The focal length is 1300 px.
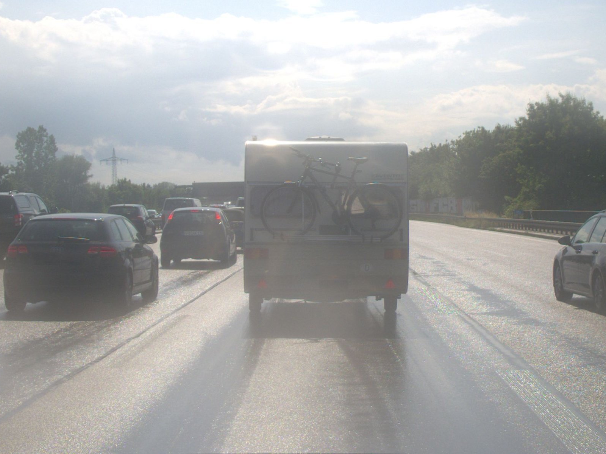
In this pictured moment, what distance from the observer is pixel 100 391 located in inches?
411

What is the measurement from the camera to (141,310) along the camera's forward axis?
18502mm

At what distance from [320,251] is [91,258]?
3156 mm

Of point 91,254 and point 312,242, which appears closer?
point 312,242

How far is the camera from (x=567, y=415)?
9.35m

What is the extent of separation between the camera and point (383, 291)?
1665 cm

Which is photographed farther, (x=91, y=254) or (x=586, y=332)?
(x=91, y=254)

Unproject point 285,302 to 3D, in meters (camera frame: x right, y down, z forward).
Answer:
(-0.22, 0.96, 16.59)

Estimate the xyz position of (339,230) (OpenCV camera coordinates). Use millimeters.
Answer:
(470, 42, 16620)

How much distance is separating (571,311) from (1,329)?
25.8ft

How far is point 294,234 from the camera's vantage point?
16480 millimetres

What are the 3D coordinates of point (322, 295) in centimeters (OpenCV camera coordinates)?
(25, 89, 1698)

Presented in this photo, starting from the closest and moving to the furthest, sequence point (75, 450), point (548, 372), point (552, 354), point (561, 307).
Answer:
point (75, 450) → point (548, 372) → point (552, 354) → point (561, 307)

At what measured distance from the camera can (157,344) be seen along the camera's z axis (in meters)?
14.0

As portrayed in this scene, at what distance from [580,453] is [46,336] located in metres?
8.23

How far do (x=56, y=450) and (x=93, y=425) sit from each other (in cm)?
90

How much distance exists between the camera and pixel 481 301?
2030cm

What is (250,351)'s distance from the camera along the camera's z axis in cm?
1335

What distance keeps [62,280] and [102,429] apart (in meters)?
8.87

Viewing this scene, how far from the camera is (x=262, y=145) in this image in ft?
55.0

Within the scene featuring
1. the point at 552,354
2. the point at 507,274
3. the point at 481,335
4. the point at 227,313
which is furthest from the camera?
the point at 507,274

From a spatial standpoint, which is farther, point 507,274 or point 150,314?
point 507,274

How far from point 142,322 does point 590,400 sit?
25.2ft
